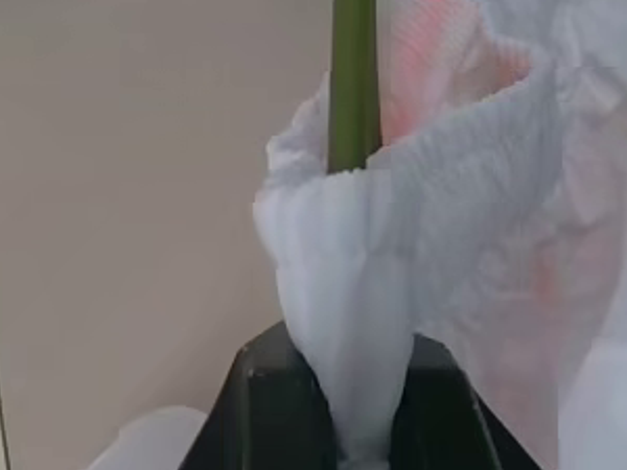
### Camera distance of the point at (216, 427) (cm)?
6.7 cm

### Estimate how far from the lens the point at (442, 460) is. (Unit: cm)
6.6 cm

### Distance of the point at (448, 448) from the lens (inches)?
2.6 in

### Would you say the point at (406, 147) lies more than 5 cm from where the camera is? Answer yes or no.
yes

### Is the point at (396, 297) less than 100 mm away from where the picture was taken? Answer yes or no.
yes

